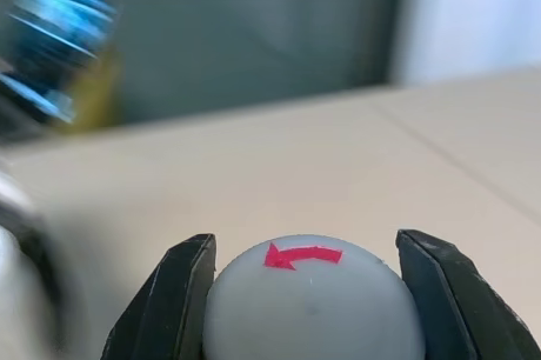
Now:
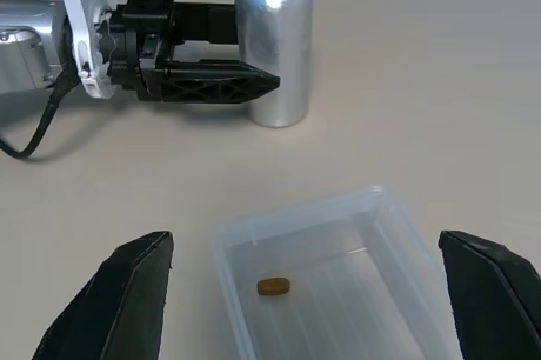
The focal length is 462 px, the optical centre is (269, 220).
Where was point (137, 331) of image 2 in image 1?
on the gripper
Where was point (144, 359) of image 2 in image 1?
on the gripper
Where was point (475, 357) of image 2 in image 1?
on the gripper
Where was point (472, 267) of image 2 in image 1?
on the gripper
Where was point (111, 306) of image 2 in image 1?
on the gripper
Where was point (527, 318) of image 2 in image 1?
on the gripper
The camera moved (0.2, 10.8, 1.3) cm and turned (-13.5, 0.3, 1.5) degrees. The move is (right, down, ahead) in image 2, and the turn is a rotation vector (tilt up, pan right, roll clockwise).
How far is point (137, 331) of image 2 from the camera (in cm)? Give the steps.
Same point in image 1: it moves with the camera, so can't triangulate
Depth by eye ~ 9.3 cm
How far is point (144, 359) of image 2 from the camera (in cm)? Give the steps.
Same point in image 1: it moves with the camera, so can't triangulate
Depth by eye ~ 9.6 cm
